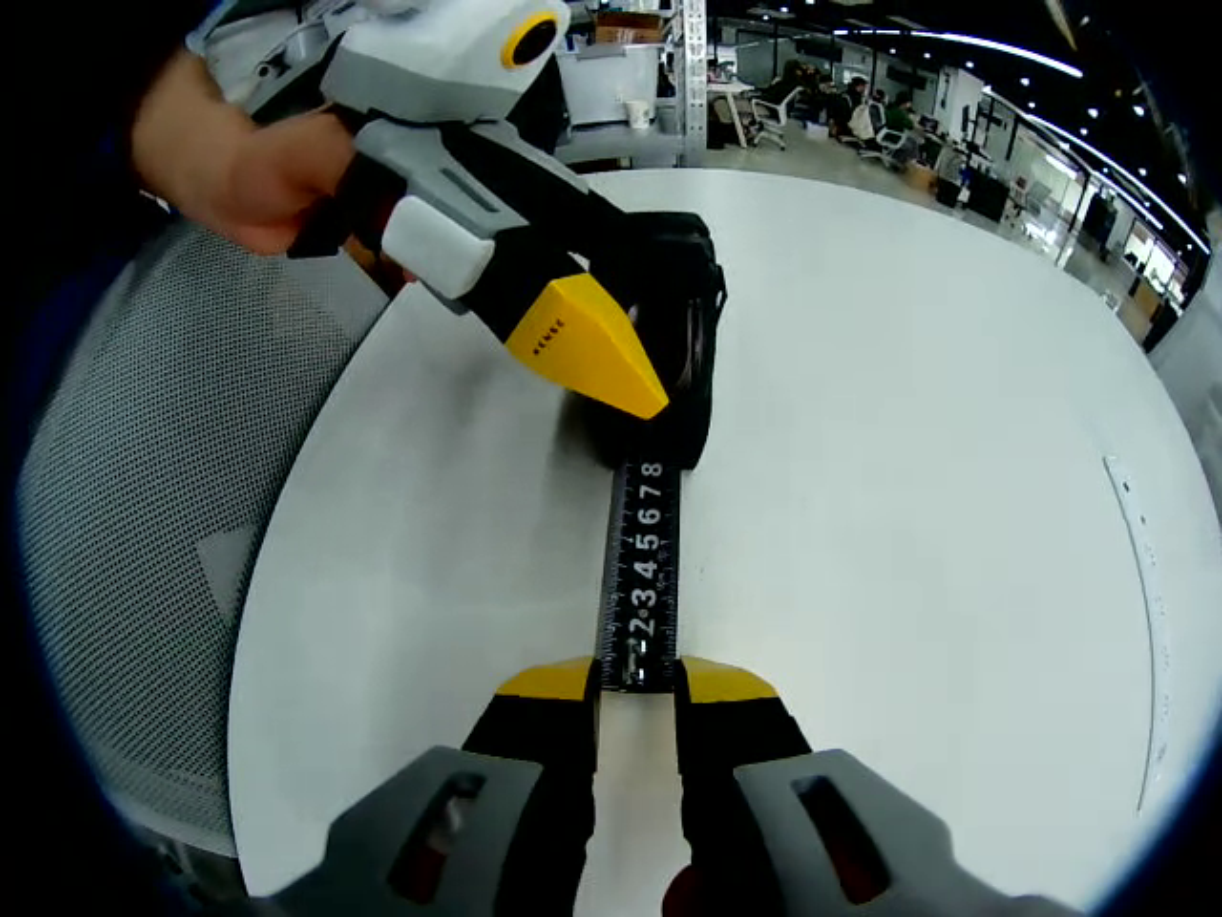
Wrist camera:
The real width of the black tape measure at column 638, row 635 is roughly 2.3cm.
The estimated depth of the black tape measure at column 638, row 635 from the camera is 11.4cm.
